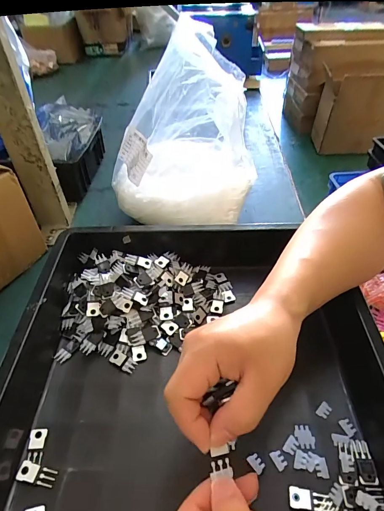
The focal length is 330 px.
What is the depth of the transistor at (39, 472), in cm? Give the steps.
Edge pixels: (18, 468), (55, 482)
Physical span ~ 3.6 cm
Span in pixels = sqrt((55 - 18)**2 + (482 - 468)**2) = 40 px
Depth = focal length * physical span / span in pixels = 330 * 3.6 / 40 = 29.7 cm
